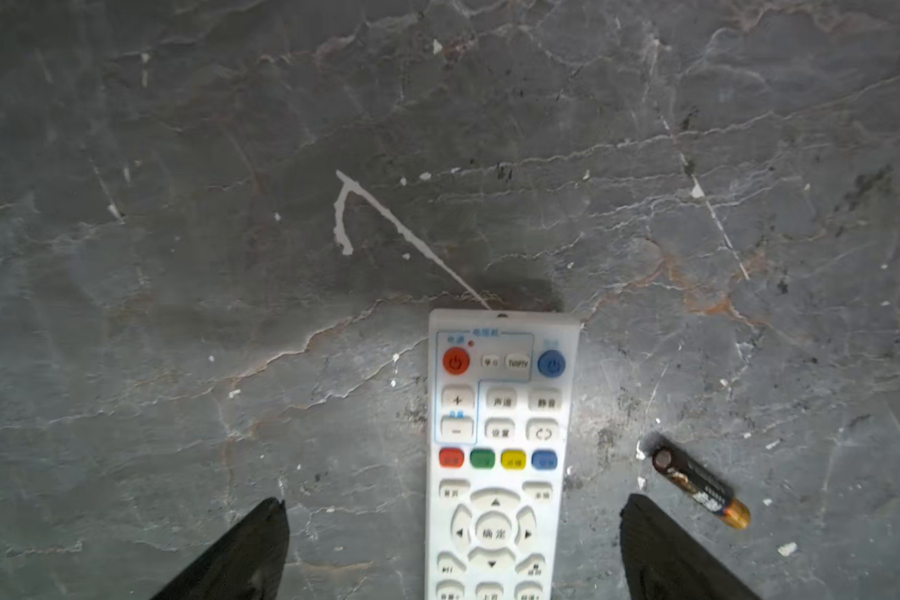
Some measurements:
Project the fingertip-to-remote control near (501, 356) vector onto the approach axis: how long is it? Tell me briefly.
Close to 1.6 in.
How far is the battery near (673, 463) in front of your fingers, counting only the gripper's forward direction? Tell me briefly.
Roughly 1.5 in.
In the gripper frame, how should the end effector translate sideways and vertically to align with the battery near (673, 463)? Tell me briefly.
Shift 3.3 in to the right and 1.0 in down.
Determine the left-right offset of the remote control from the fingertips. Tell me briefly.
Just about 0.7 in to the right.
